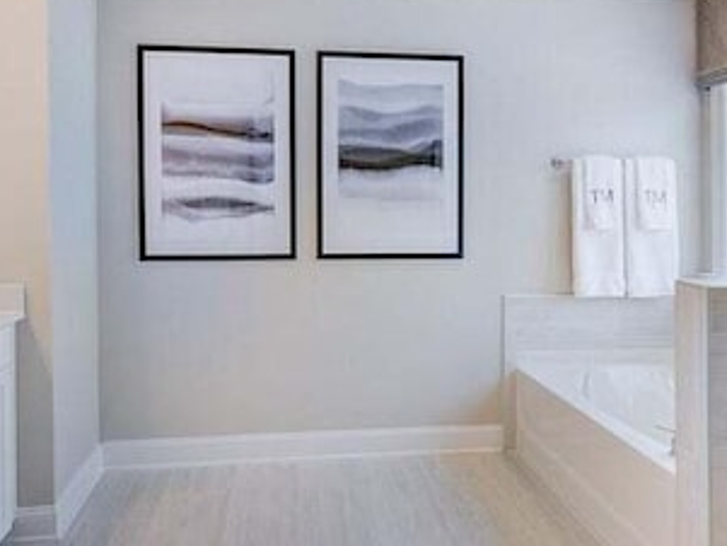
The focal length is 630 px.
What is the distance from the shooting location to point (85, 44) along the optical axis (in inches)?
108

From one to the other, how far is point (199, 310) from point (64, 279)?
2.38 ft

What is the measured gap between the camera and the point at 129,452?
3.12m

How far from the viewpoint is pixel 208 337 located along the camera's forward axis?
313 centimetres

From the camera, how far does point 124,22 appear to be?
114 inches

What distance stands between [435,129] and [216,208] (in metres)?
1.17

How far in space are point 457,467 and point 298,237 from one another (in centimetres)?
136

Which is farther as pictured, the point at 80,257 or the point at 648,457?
the point at 80,257

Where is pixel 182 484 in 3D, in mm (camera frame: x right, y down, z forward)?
(-829, 949, 2974)

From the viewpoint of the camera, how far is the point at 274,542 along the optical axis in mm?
2478

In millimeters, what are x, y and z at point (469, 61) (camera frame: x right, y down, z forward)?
(549, -1102, 3145)

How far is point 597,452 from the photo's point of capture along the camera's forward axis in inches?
96.5

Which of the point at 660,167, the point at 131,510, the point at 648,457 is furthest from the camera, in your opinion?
the point at 660,167

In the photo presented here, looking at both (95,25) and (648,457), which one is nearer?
(648,457)

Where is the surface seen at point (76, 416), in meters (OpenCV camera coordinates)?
(-1.23, 0.60, 2.74)

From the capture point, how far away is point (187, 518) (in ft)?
8.73

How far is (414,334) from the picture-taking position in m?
3.25

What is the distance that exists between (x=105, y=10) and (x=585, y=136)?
8.19 ft

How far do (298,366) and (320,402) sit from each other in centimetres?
21

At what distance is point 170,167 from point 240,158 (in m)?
0.34

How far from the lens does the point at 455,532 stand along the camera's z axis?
2.53 metres

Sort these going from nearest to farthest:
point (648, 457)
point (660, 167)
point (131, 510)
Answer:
point (648, 457)
point (131, 510)
point (660, 167)
